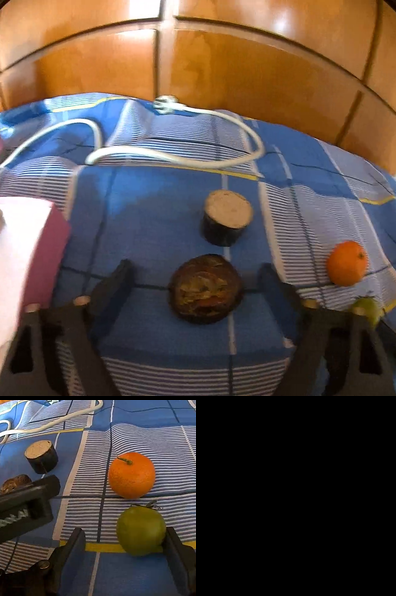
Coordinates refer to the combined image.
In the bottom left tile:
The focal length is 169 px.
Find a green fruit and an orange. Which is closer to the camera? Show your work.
Green fruit: at (140, 530), depth ≈ 10.0 cm
Orange: at (131, 475), depth ≈ 12.7 cm
Depths: 10.0 < 12.7
Answer: green fruit
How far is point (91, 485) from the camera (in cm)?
16.2
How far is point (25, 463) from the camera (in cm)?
19.4
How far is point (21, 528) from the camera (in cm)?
7.9
